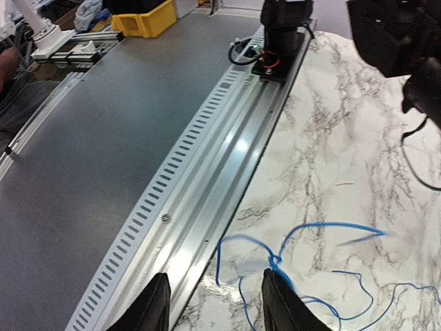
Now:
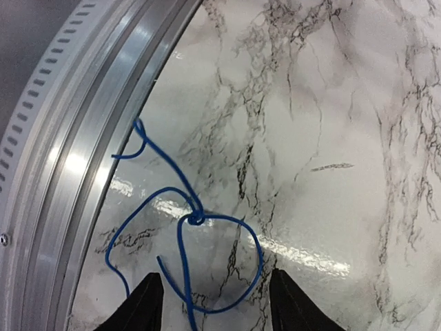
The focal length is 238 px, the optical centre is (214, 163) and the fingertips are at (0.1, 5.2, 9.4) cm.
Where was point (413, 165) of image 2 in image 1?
[386, 184]
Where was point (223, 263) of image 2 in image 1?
[301, 221]
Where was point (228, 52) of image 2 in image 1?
[298, 136]
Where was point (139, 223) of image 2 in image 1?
[262, 205]
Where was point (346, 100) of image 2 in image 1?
[350, 156]
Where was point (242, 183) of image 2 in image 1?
[307, 189]
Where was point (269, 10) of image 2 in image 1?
[314, 115]
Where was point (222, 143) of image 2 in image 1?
[298, 174]
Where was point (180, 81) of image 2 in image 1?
[278, 147]
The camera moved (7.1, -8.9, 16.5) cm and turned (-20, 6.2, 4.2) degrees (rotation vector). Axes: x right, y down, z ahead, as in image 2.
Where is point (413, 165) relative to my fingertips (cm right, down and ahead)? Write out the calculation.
Match in image 1: (386, 184)
Lens distortion: noticeable, but triangulation still works here
Without the rotation = (386, 184) rotated by (20, -6.2, -4.2) degrees = (353, 89)
Parallax in y = 89 - 165 = -76 px
Pixels from centre = 89 - 163 = -74 px
Depth = (focal length · move down - pixels from centre · move ahead) / parallax = (238 · (-8.9) - (-74) · 16.5) / (-76) = (-2118.2 - (-1221)) / (-76) = -897.2 / (-76) = 11.8 cm
Right of the camera ≈ 13.0 cm
Down from the camera ≈ 0.1 cm
Offset = (right, down, depth) - fingertips = (13.0, 0.1, 11.8) - (0.1, 5.2, 9.4) = (12.9, -5.1, 2.4) cm
If I closed now, would that point be between the fingertips? no
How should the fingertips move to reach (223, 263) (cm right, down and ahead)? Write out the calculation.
Match in image 1: (301, 221)
Lens distortion: small
Without the rotation = (301, 221) rotated by (20, -6.2, -4.2) degrees = (272, 131)
Parallax in y = 131 - 263 = -132 px
Pixels from centre = 131 - 163 = -32 px
Depth = (focal length · move down - pixels from centre · move ahead) / parallax = (238 · (-8.9) - (-32) · 16.5) / (-132) = (-2118.2 - (-528)) / (-132) = -1590.2 / (-132) = 12.0 cm
Right of the camera ≈ 0.5 cm
Down from the camera ≈ 5.3 cm
Offset = (right, down, depth) - fingertips = (0.5, 5.3, 12.0) - (0.1, 5.2, 9.4) = (0.4, 0.1, 2.6) cm
If I closed now, would that point be between the fingertips? no
